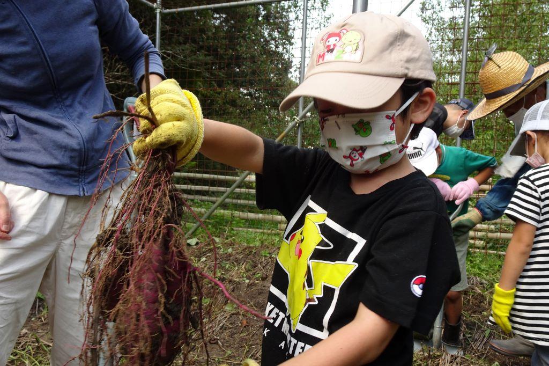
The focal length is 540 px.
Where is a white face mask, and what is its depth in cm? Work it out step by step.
Pixel: (364, 140)
Edge pixels: (321, 143), (409, 136)
Apparent size = √((409 − 321)² + (143 − 136)²) = 88 px
True size ≈ 12.0 cm
Depth = focal length × true size / apparent size = 540 × 12.0 / 88 = 73.6 cm
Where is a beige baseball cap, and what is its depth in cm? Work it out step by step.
Pixel: (363, 61)
Edge pixels: (280, 105), (426, 40)
Apparent size = √((426 − 280)² + (105 − 40)²) = 160 px
True size ≈ 20.7 cm
Depth = focal length × true size / apparent size = 540 × 20.7 / 160 = 69.9 cm
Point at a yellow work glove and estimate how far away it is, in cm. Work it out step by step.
Pixel: (170, 121)
Edge pixels: (163, 81), (178, 165)
Apparent size = √((178 − 163)² + (165 − 81)²) = 85 px
True size ≈ 11.2 cm
Depth = focal length × true size / apparent size = 540 × 11.2 / 85 = 71.2 cm
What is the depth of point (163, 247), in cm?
68.3
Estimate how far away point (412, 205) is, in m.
0.68
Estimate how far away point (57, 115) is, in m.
0.88
